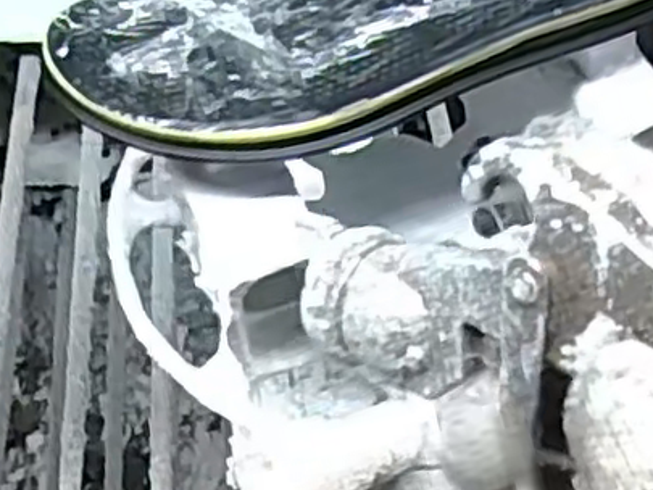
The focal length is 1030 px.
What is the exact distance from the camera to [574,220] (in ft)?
0.604

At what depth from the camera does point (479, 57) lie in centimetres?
39.3

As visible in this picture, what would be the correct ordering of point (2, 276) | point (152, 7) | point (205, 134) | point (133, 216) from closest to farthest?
point (205, 134), point (152, 7), point (133, 216), point (2, 276)

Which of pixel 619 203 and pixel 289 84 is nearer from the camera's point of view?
pixel 619 203

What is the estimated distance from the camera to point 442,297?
21.4 centimetres

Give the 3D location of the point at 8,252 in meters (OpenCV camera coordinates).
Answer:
(-0.273, 0.006, 0.887)

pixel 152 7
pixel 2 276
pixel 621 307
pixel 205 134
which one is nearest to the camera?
pixel 621 307

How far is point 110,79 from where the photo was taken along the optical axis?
15.43 inches

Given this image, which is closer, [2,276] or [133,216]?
[133,216]

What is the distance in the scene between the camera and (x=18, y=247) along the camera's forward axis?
0.916 m

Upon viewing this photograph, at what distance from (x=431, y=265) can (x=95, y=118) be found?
0.201 m

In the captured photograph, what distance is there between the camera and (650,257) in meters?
0.175

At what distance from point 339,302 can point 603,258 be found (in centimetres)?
6.8

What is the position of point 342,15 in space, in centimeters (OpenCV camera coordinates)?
(0.6, -9.1, 40.9)

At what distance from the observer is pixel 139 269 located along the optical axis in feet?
1.579

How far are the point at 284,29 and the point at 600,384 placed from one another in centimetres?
27.9

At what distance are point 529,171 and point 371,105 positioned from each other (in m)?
0.196

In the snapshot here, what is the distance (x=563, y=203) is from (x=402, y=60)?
0.219 m

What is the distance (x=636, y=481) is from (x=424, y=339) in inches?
2.73

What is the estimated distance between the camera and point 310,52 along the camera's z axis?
40.1 cm

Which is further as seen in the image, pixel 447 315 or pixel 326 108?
pixel 326 108

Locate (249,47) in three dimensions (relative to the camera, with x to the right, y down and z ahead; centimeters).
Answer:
(-3.0, -7.7, 40.3)

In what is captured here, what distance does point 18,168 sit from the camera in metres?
0.923
